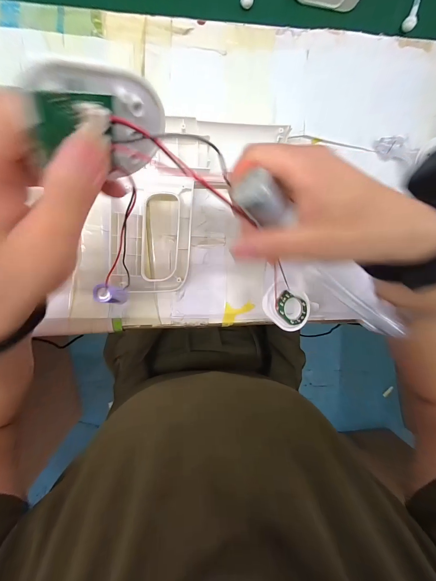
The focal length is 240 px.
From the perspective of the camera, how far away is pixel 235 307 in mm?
310

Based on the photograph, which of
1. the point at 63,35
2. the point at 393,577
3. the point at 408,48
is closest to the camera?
the point at 393,577

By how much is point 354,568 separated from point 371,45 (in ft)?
1.541

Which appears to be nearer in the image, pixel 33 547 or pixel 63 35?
pixel 33 547

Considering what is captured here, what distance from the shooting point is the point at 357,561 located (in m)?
0.139

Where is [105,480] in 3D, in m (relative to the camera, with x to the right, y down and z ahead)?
(-0.079, 0.133, 0.171)

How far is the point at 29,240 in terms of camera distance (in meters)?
0.099

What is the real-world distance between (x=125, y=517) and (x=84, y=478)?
4.8 centimetres

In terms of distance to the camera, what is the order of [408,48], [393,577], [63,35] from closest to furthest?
[393,577], [63,35], [408,48]

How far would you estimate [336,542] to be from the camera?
14.7 cm

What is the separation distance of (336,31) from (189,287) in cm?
33.9

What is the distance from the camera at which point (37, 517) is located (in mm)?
162

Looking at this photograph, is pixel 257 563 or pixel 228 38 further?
pixel 228 38

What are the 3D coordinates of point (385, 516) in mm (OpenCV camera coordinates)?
(109, 147, 159)

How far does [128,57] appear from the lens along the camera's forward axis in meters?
0.263

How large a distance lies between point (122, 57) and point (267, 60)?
0.160 meters

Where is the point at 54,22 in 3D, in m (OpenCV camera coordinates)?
(-0.169, -0.277, 0.252)

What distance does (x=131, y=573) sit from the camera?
0.130m

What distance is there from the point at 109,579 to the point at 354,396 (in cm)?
124.1

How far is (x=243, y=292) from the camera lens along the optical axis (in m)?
0.307

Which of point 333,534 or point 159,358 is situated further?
point 159,358

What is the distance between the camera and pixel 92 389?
29.91 inches

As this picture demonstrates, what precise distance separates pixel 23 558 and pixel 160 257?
253 mm
